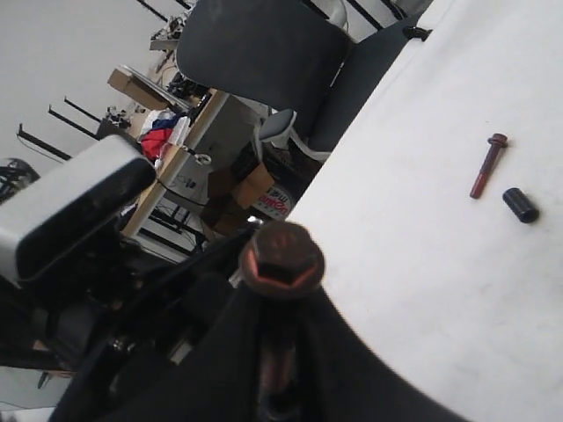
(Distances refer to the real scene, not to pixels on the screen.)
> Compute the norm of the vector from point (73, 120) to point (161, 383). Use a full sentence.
Between point (73, 120) and point (161, 383), the distance is 4.25 metres.
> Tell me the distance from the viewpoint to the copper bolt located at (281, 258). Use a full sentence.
Seen from the camera, the copper bolt located at (281, 258) lies at a depth of 0.10 metres.
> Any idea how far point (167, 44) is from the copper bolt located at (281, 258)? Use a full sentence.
The copper bolt located at (281, 258) lies at a distance from point (167, 44) of about 3.15 metres.
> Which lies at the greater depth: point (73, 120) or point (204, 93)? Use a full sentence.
For point (73, 120) versus point (204, 93), the deeper object is point (73, 120).
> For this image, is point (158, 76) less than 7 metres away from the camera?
Yep
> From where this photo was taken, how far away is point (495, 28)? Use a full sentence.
Point (495, 28) has a depth from the camera of 0.57 metres.
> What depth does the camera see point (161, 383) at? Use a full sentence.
From where the picture was taken, point (161, 383) is about 0.07 metres away.
